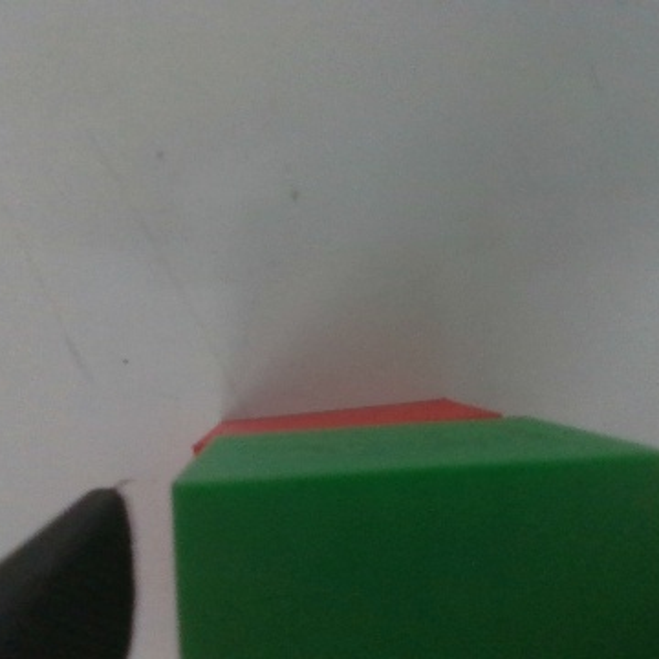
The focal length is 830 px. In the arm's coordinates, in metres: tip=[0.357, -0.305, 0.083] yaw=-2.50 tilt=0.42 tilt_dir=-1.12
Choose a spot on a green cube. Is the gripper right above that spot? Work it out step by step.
Green cube: pixel (416, 540)
Going straight down, the gripper lands at: (386, 532)
Error right in the picture ≈ 0.000 m
Error up in the picture ≈ 0.006 m
Picture right, in the arm's axes = (cos(yaw), sin(yaw)) = (cos(-2.50), sin(-2.50)) = (-0.801, -0.598)
Picture up, in the arm's axes = (-sin(yaw), cos(yaw)) = (0.598, -0.801)
Move = error right × picture right + error up × picture up = 0.000 × (-0.801, -0.598) + 0.006 × (0.598, -0.801) = (0.004, -0.005) m
Goal = tip + move = (0.357, -0.305) + (0.004, -0.005) = (0.361, -0.310) m
Distance to move = √(0.004² + (-0.005)²) = 0.006 m
Lined up (within 0.02 m)? 0.006 < 0.02, so yes
